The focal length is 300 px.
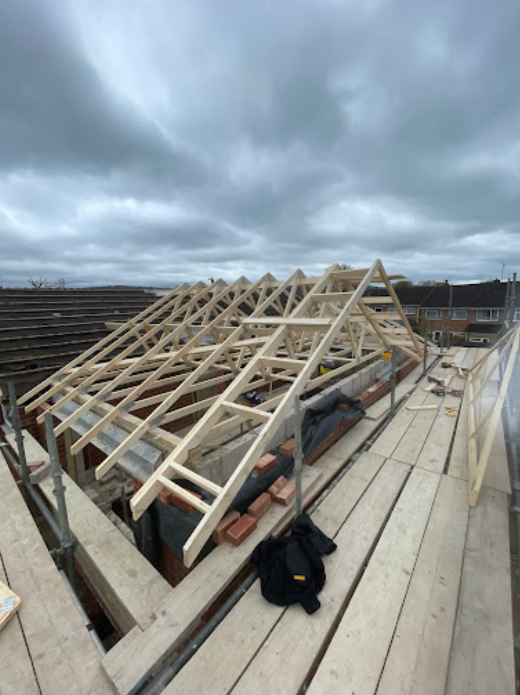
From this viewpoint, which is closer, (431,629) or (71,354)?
(431,629)

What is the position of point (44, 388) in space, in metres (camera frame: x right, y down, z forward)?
(-3.88, 0.74, 5.37)

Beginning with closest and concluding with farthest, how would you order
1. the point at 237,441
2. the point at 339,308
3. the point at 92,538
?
the point at 92,538 → the point at 237,441 → the point at 339,308

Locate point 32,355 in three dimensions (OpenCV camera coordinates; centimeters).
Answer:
(-401, 15, 525)

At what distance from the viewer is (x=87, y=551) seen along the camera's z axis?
2.98m

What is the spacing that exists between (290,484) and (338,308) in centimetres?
550

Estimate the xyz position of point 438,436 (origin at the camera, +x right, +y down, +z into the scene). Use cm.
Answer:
(294, 147, 491)

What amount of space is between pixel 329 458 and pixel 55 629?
3.24 m

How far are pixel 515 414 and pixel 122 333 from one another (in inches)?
312

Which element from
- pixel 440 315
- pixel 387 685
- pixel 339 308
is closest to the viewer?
pixel 387 685

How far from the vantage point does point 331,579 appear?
8.23 ft

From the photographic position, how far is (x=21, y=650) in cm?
213

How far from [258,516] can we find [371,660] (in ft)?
4.43

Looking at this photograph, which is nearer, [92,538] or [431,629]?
[431,629]

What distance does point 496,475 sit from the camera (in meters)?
3.84

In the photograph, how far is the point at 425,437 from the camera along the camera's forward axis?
191 inches

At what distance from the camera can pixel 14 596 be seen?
8.02ft

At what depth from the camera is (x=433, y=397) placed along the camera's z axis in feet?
22.0

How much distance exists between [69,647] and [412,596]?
2585mm

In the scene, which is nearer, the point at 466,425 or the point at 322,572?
the point at 322,572

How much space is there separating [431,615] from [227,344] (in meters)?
3.49

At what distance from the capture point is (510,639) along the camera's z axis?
2.07m

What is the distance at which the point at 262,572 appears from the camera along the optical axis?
246cm
